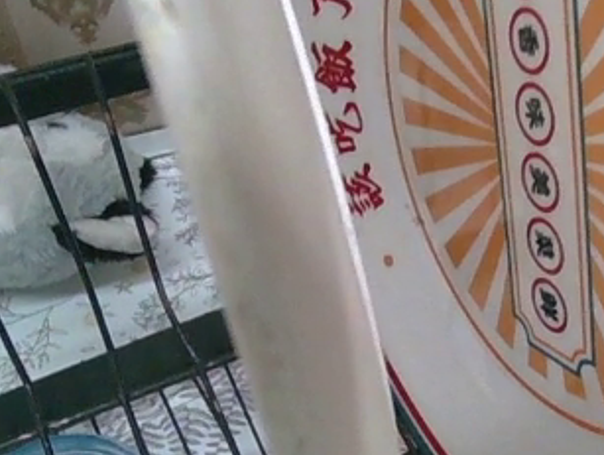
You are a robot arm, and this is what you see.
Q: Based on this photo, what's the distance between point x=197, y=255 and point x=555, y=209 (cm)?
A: 34.9
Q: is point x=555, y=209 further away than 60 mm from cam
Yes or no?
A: yes
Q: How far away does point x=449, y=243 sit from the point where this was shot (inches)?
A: 7.7
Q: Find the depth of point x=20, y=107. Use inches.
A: 8.6
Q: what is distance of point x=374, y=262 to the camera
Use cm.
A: 22.5
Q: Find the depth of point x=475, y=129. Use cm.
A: 16.9
